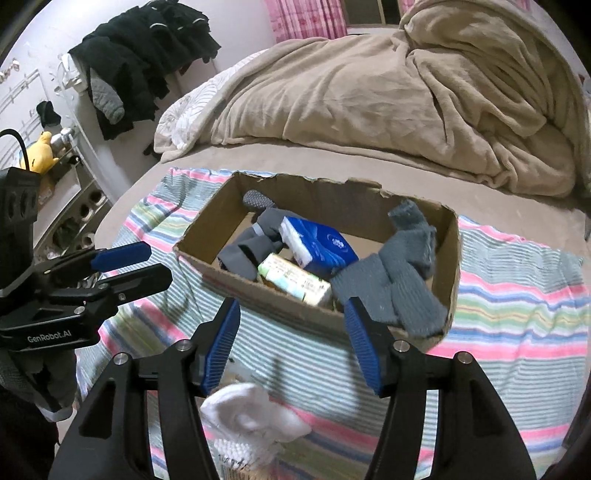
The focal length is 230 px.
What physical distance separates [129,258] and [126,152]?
172.1cm

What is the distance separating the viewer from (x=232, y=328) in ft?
0.341

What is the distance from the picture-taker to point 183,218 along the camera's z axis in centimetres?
36.2

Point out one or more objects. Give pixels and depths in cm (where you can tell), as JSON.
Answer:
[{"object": "white sock", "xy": [251, 410], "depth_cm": 12.5}, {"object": "yellow plush toy", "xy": [43, 150]}, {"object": "blue tissue pack", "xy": [318, 246], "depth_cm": 19.5}, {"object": "pale green packet", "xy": [296, 281], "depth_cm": 18.1}]

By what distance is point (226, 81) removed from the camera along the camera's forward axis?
52.2 cm

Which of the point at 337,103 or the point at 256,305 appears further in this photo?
the point at 337,103

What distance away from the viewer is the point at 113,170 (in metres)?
1.244

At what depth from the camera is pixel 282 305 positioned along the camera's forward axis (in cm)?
18.3

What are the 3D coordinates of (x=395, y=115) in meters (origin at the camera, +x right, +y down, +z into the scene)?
(0.177, -0.218, 0.318)

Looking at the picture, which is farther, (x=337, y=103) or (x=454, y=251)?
(x=337, y=103)

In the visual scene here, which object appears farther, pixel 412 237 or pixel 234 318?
pixel 412 237

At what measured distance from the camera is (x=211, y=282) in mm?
255

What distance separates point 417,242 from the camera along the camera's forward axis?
157mm

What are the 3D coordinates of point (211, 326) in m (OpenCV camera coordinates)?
(-0.035, 0.037, 0.090)

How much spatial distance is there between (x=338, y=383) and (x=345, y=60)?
0.593m

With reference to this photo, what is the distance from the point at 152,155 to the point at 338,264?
75.10 inches

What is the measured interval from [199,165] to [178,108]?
13.63 inches

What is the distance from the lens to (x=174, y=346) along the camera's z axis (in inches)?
2.87
